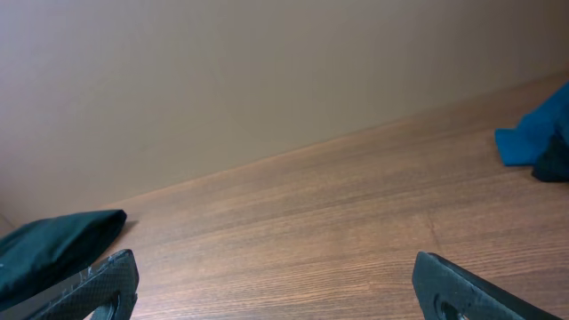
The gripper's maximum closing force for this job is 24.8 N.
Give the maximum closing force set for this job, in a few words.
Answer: 24.8 N
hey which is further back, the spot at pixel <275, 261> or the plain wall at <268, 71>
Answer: The plain wall at <268, 71>
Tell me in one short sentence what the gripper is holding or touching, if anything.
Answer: The gripper isn't visibly holding or touching anything.
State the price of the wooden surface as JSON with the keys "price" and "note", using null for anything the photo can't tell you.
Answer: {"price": null, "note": "The price can't be told from the photo."}
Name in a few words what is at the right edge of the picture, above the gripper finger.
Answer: Crumpled blue fabric-like item
